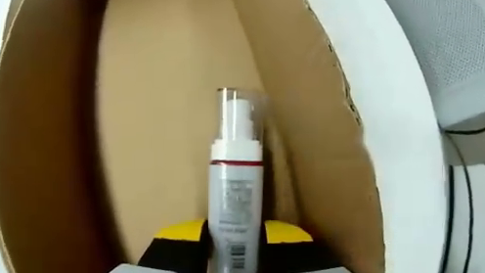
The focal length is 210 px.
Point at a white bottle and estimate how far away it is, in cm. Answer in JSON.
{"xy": [236, 205], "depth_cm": 9.2}
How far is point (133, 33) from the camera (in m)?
0.150
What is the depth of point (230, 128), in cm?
10.2
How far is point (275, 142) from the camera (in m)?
0.126
